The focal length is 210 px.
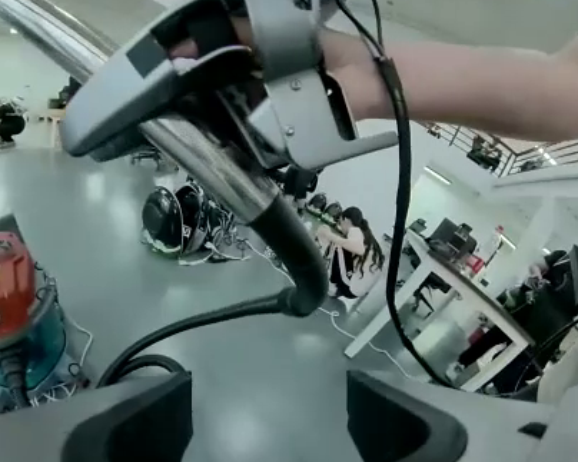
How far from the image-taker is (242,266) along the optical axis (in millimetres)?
1494

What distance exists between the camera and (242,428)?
1.806ft

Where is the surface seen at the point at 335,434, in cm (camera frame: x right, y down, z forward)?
(21.5, 83.5, 65.5)

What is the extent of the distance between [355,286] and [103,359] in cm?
156.7

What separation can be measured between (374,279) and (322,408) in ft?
3.423

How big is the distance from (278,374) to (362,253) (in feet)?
3.307

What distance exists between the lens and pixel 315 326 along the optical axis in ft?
4.121

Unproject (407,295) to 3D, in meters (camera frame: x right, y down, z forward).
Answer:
(0.594, 0.303, 0.979)

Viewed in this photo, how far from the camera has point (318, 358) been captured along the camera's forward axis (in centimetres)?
102.4

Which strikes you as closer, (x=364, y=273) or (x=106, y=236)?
(x=106, y=236)

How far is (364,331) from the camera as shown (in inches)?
43.17

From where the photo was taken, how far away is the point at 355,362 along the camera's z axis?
1.108m

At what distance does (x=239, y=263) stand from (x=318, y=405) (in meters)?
1.044

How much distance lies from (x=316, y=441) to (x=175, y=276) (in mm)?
1069

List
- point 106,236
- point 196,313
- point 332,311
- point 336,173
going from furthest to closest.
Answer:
1. point 336,173
2. point 332,311
3. point 106,236
4. point 196,313

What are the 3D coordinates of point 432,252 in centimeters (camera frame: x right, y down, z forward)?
(69.3, 8.2, 94.6)

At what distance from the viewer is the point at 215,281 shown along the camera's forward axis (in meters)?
1.223

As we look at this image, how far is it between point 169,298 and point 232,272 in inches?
19.57

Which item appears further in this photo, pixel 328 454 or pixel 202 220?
pixel 202 220

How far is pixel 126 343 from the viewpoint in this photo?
0.623 m

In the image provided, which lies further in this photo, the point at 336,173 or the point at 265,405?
the point at 336,173

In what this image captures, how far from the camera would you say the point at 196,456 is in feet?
1.307

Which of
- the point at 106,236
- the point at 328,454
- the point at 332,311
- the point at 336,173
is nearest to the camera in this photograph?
the point at 328,454
